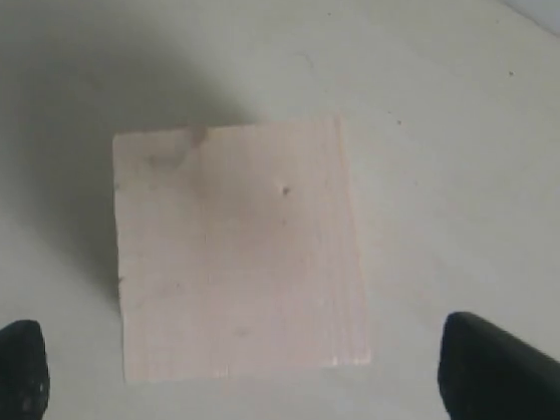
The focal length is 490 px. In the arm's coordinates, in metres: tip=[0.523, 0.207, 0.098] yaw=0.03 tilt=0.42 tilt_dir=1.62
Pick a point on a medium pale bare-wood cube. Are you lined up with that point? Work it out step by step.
Medium pale bare-wood cube: pixel (240, 265)
Spot straight below the gripper: (240, 322)
Error right in the picture ≈ 0.000 m
Error up in the picture ≈ 0.020 m
Picture right, in the arm's axes = (cos(yaw), sin(yaw)) = (cos(0.03), sin(0.03)) = (1.000, 0.030)
Picture up, in the arm's axes = (-sin(yaw), cos(yaw)) = (-0.030, 1.000)
Move = error right × picture right + error up × picture up = 0.000 × (1.000, 0.030) + 0.020 × (-0.030, 1.000) = (-0.001, 0.020) m
Goal = tip + move = (0.523, 0.207) + (-0.001, 0.020) = (0.522, 0.227) m
Length of the move = √((-0.001)² + 0.020²) = 0.02002 m
Lined up (within 0.02 m)? 0.02002 ≥ 0.02, so no
